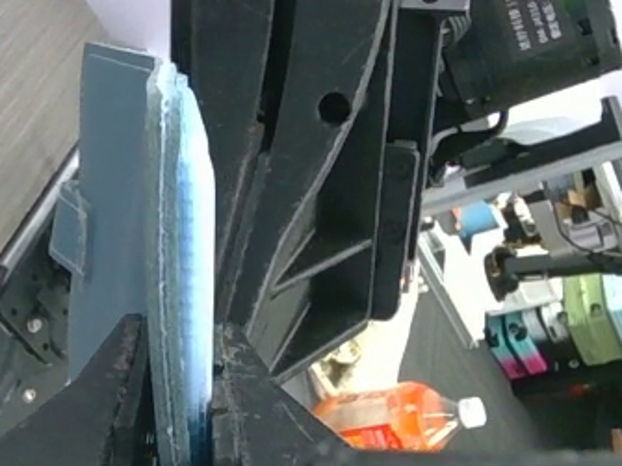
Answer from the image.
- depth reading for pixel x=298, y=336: 21 cm
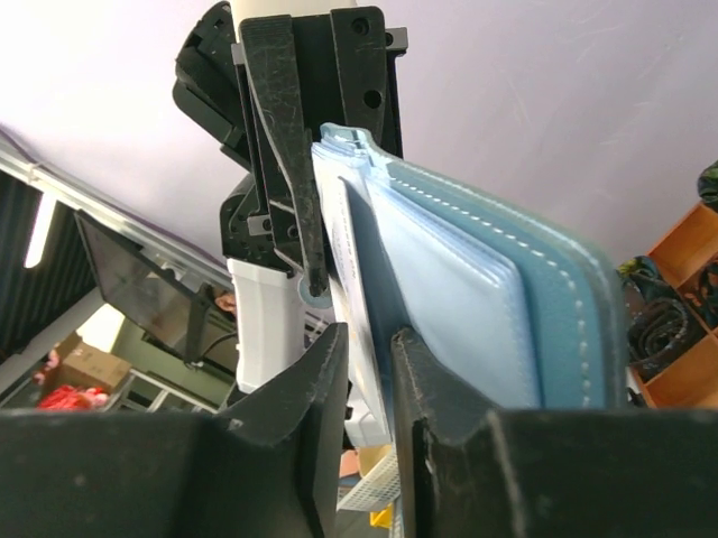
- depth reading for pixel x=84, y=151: 71 cm
